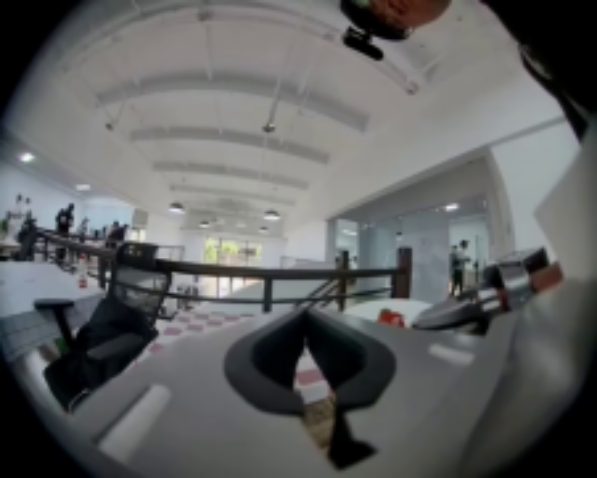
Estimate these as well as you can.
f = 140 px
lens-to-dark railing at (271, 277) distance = 3.1 feet
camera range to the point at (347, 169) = 8.9 feet
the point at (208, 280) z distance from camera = 16.1 feet
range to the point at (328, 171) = 11.4 feet
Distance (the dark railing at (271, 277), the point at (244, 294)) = 4.6 feet
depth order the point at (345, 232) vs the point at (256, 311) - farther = The point at (345, 232)
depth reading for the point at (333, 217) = 11.5 feet
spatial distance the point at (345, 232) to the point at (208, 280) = 18.1 feet
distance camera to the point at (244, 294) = 6.6 feet
